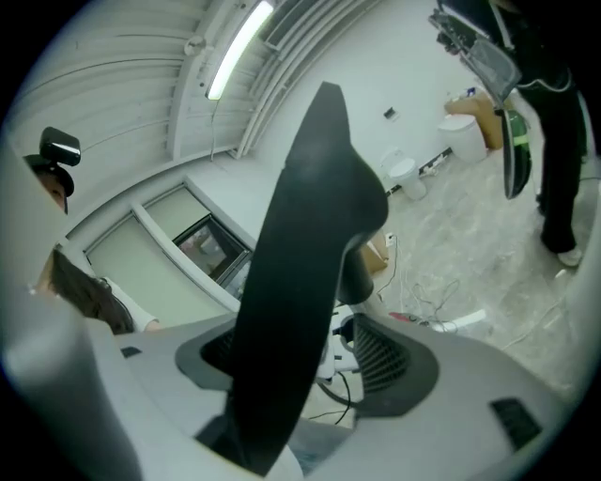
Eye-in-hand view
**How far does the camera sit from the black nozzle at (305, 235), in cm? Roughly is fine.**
Approximately 8 cm

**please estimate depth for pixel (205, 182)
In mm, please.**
Approximately 1726 mm

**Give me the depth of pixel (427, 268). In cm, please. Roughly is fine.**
Approximately 87 cm

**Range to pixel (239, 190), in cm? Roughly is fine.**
Approximately 206 cm

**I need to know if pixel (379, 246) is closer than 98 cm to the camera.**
No

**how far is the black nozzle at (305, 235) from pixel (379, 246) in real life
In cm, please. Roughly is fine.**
Approximately 143 cm

